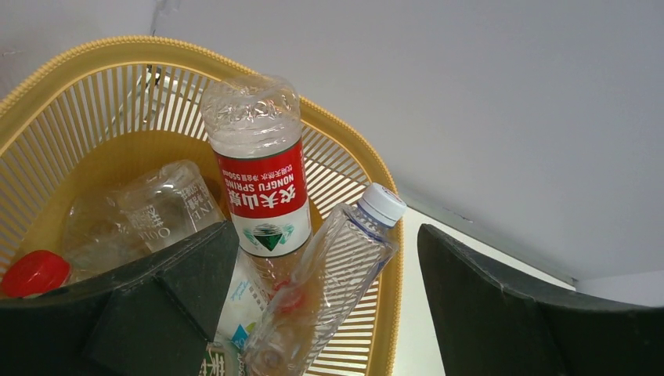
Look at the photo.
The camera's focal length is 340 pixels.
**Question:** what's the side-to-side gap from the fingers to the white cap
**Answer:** Right: 3.3 centimeters

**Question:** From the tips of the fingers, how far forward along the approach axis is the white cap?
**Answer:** Approximately 5.7 centimeters

